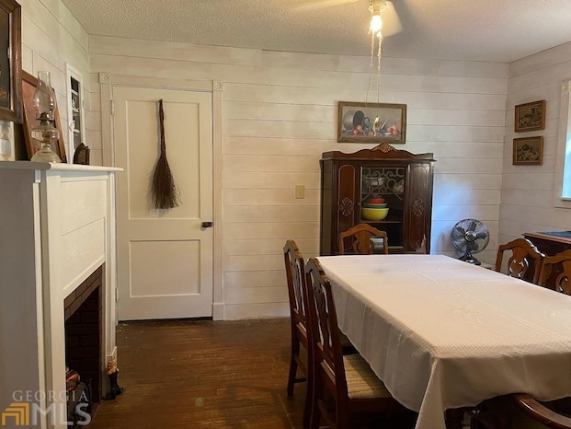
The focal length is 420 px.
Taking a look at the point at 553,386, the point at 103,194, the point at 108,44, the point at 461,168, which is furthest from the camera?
the point at 461,168

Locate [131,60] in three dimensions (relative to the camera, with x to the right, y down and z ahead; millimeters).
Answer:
(-1286, -1283, 3520)

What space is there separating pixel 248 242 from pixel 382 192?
4.18 feet

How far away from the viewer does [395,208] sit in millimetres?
3690

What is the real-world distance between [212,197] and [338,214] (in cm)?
112

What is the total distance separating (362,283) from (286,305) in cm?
194

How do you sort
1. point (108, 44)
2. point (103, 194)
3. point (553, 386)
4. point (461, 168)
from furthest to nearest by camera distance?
point (461, 168)
point (108, 44)
point (103, 194)
point (553, 386)

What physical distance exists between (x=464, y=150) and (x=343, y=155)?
4.68 ft

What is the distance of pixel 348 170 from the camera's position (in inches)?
138

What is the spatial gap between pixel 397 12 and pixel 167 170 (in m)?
2.16

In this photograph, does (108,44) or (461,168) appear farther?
(461,168)

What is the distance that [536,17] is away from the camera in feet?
9.60

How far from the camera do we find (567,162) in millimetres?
3471

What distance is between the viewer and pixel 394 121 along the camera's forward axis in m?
3.96

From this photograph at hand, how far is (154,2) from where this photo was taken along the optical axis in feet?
9.03

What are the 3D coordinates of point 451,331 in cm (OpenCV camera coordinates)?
(57, 41, 146)

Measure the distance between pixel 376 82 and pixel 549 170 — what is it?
66.4 inches

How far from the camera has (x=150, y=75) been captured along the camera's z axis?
3558mm

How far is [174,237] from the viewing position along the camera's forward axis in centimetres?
372

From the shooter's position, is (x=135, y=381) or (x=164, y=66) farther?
(x=164, y=66)

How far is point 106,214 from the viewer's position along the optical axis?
8.08 ft

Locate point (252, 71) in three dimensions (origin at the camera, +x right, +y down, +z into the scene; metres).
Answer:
(-0.29, -1.26, 3.71)

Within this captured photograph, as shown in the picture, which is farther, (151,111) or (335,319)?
(151,111)
